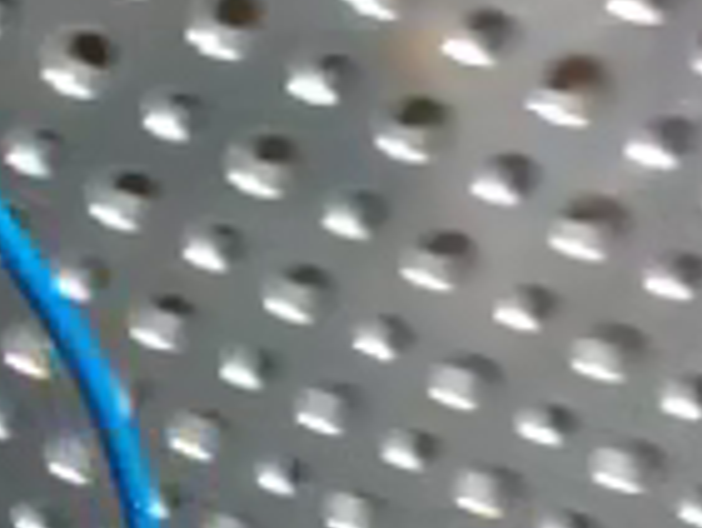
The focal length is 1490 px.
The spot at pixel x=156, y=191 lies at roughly 21 cm from the camera.
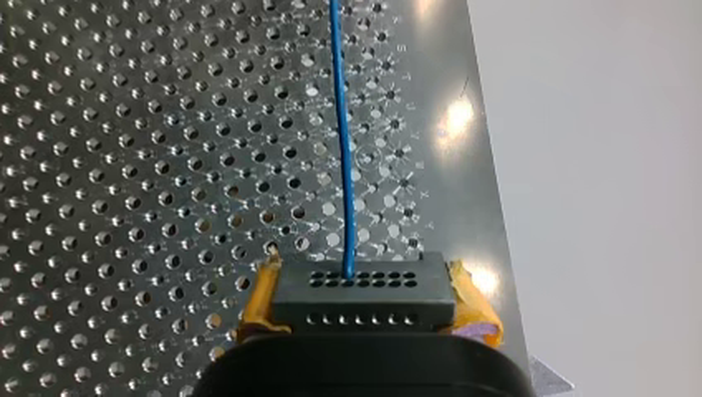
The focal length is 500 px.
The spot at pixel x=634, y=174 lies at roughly 36 cm from the camera.
